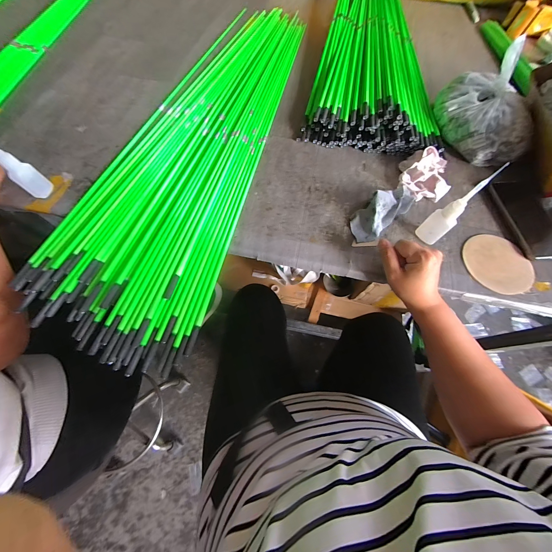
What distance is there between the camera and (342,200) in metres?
0.432

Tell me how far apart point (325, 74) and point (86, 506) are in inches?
61.69

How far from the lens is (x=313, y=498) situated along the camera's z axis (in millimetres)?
188

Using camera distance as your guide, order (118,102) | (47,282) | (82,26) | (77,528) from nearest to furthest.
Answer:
1. (47,282)
2. (118,102)
3. (82,26)
4. (77,528)

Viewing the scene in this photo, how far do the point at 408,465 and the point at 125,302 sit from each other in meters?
0.373

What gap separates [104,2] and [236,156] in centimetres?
77.9

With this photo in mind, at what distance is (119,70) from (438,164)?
2.450ft

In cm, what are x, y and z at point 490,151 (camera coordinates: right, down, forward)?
(39.9, -23.2, 43.9)

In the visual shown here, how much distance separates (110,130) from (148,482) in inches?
46.21

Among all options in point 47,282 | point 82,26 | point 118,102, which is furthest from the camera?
point 82,26

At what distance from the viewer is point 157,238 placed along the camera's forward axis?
379 mm

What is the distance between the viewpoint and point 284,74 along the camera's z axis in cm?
57.7

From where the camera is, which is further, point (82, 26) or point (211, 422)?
point (82, 26)

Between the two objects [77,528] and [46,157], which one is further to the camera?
[77,528]

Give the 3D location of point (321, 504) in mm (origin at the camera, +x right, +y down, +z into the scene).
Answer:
(35, 178, 183)

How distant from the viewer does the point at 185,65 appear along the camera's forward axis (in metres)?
0.593

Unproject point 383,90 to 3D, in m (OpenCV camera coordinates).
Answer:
(0.218, -0.375, 0.476)

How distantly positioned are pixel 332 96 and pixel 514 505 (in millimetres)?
632

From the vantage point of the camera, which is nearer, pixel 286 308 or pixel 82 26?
pixel 82 26

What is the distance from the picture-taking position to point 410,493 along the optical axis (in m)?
0.179

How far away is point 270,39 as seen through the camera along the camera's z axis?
2.052 feet

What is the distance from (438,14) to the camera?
70.9 cm

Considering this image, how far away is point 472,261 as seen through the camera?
0.378 metres
